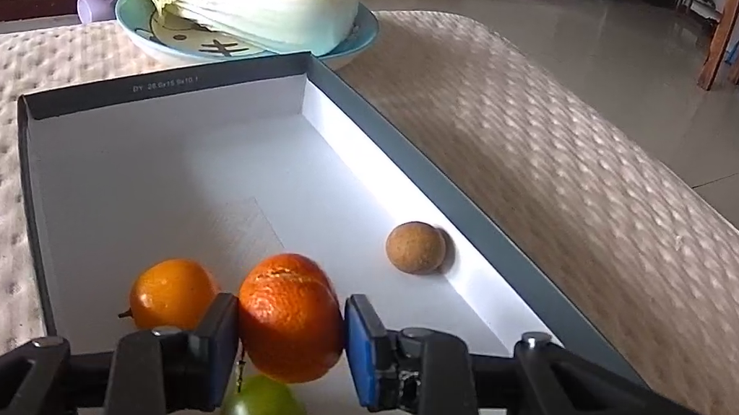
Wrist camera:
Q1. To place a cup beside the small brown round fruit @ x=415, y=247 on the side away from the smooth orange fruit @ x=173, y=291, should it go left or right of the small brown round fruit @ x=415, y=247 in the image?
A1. right

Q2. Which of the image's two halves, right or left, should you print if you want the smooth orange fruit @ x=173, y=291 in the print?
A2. left

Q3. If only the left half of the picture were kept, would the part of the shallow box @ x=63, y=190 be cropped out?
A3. no

